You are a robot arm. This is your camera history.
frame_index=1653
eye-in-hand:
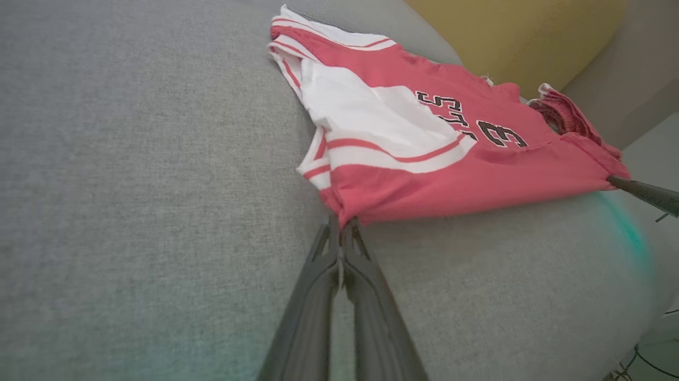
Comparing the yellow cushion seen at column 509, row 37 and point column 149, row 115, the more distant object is the yellow cushion seen at column 509, row 37.
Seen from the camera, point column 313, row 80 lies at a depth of eighteen centimetres.
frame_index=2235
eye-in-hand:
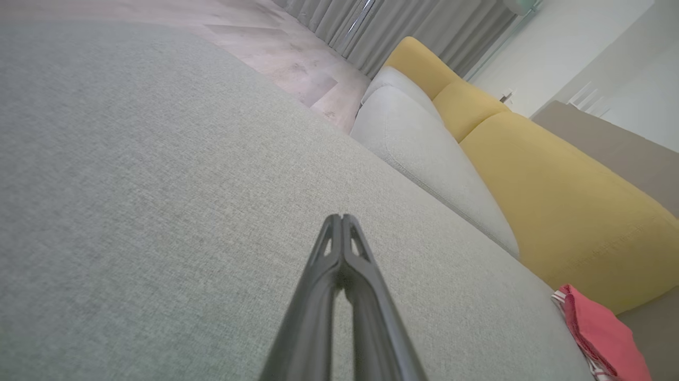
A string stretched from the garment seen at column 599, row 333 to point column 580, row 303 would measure five centimetres.
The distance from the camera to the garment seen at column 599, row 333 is thirty-nine centimetres.
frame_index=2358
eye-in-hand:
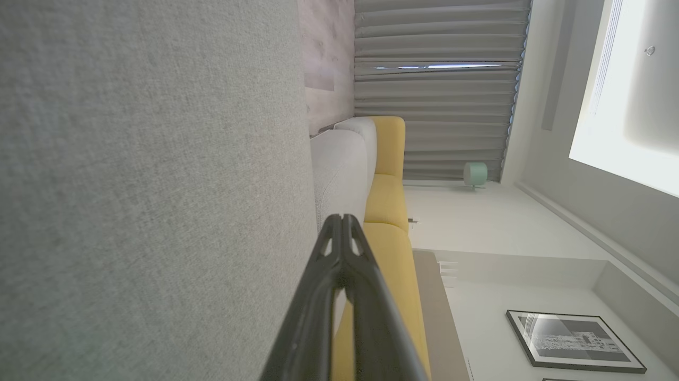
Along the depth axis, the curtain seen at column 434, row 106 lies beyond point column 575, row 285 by one hundred forty-four centimetres.
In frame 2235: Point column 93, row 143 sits sixteen centimetres from the camera.
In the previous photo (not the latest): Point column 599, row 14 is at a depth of one hundred fifty-nine centimetres.
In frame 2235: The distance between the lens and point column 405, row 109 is one hundred six centimetres.
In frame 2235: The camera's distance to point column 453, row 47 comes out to three hundred five centimetres.
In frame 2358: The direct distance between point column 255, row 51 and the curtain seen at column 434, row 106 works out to three hundred fifty-five centimetres.
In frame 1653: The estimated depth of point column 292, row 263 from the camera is twelve centimetres.
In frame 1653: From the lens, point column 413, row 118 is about twenty centimetres away.
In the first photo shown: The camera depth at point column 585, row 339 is eighteen centimetres.
